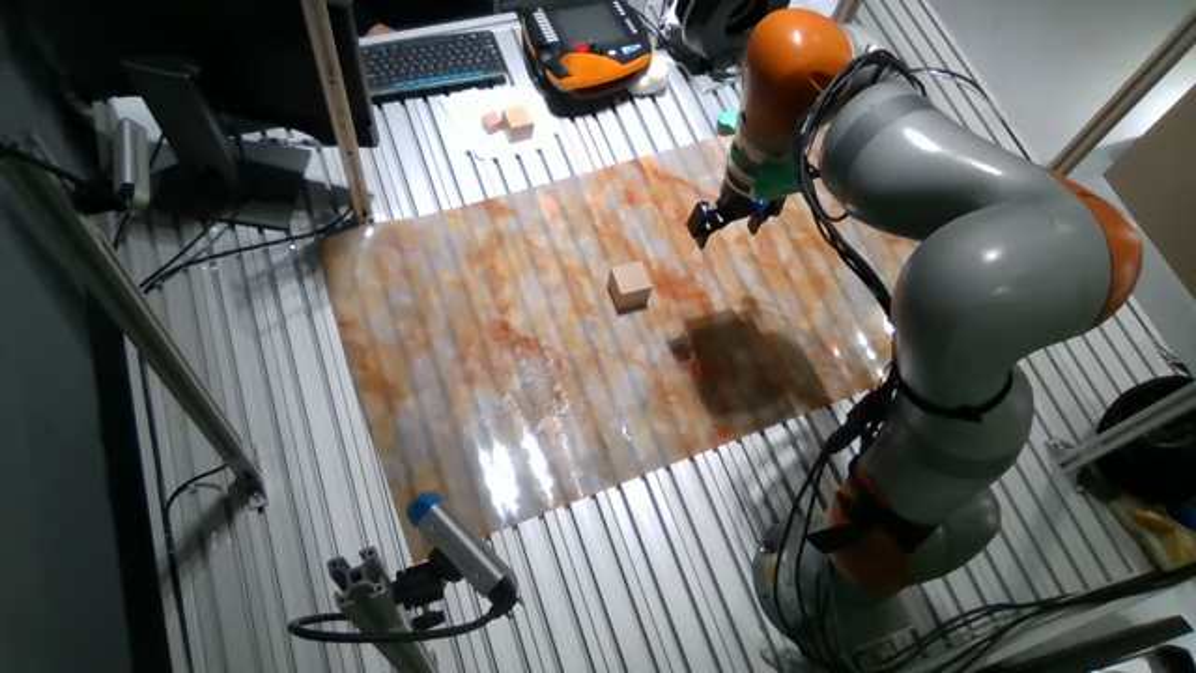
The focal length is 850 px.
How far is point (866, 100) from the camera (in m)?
0.867
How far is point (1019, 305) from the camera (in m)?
0.693
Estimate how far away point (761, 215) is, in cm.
128.0
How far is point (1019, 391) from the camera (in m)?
0.801
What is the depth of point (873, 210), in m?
0.850
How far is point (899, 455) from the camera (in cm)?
89.2
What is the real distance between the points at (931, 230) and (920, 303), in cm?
15.1
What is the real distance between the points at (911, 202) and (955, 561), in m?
0.417
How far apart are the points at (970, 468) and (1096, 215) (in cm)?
27.0
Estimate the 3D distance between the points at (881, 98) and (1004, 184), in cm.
15.6
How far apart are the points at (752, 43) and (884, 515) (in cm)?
55.6
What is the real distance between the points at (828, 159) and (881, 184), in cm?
7.8
